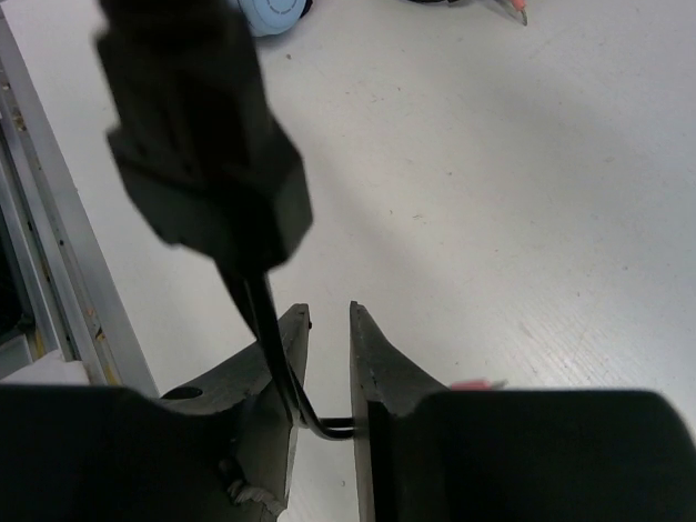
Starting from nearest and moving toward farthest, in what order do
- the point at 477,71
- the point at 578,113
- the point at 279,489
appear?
the point at 279,489 → the point at 578,113 → the point at 477,71

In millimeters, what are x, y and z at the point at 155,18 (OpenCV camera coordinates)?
(-24, -31, 55)

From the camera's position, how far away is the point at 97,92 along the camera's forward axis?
383 mm

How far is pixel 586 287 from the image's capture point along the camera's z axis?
0.911 feet

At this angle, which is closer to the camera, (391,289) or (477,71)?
(391,289)

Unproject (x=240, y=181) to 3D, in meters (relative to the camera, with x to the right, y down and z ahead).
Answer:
(-0.015, -0.011, 0.062)

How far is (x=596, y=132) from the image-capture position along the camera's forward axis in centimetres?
33.4

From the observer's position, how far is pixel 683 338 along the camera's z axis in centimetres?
26.0

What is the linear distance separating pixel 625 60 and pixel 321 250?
30.8 centimetres

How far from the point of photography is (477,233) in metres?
0.30

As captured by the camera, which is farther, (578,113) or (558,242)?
(578,113)

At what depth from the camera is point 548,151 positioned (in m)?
0.33

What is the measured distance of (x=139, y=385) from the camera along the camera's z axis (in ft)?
0.87

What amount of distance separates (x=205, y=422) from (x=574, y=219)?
0.998ft

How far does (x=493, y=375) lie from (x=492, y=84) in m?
0.24

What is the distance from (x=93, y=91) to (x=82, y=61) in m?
0.05

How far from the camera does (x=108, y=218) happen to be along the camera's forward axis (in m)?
0.32
